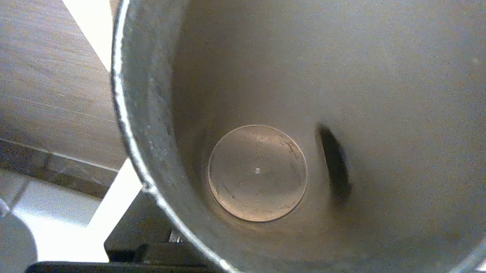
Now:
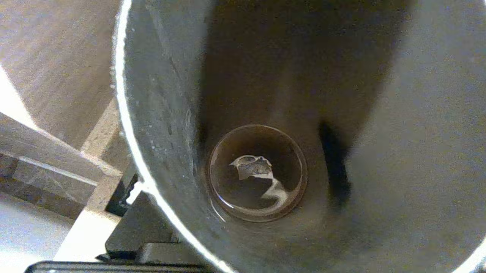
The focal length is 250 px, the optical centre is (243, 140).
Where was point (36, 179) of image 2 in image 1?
[67, 169]
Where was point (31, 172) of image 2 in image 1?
[62, 163]
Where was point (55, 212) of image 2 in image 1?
[84, 192]
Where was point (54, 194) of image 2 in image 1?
[83, 179]
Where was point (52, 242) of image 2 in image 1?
[87, 213]
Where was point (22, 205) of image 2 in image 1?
[58, 187]
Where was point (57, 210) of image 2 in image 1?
[85, 191]
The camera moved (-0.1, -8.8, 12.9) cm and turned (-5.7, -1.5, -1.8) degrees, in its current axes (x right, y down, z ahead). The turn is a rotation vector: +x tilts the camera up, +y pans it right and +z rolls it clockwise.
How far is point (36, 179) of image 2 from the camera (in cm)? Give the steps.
Match in image 1: (67, 169)
Lens distortion: small
With the camera's turn undone = (67, 169) rotated by (5.7, 1.5, 1.8) degrees = (77, 138)
Parallax in x = 77 - 36 = 41 px
Pixels from centre = 77 - 243 = -166 px
Depth = (focal length * move right - pixels from centre * move ahead) / parallax = (250 * (-0.1) - (-166) * 12.9) / 41 = (-25 - (-2141.4)) / 41 = 2116.4 / 41 = 51.6 cm
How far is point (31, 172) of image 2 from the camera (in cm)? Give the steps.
Match in image 1: (62, 163)
Lens distortion: small
With the camera's turn undone = (62, 163) rotated by (5.7, 1.5, 1.8) degrees = (72, 132)
Parallax in x = 72 - 31 = 41 px
Pixels from centre = 72 - 243 = -171 px
Depth = (focal length * move right - pixels from centre * move ahead) / parallax = (250 * (-0.1) - (-171) * 12.9) / 41 = (-25 - (-2205.9)) / 41 = 2180.9 / 41 = 53.2 cm
